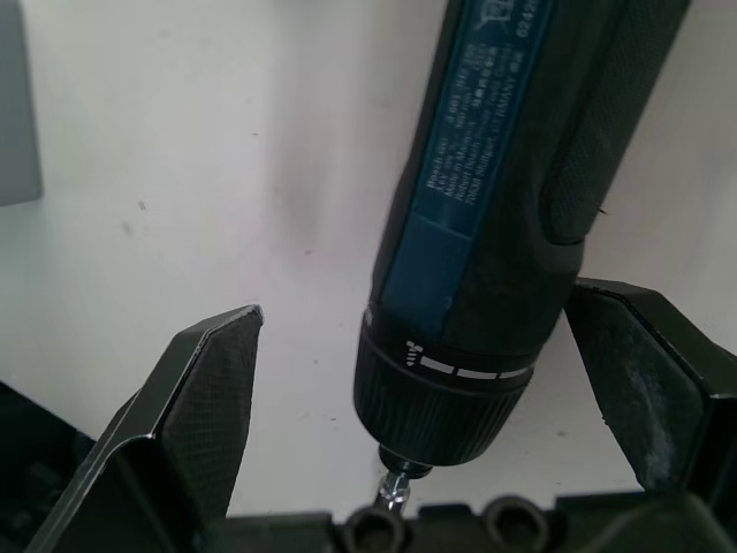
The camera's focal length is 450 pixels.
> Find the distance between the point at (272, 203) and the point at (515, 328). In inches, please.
3.2 in
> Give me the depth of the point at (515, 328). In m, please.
0.079 m
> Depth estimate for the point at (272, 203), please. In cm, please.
13.2 cm
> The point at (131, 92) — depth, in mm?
137 mm
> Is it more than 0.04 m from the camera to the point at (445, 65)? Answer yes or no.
Yes
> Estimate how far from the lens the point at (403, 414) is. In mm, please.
96 mm
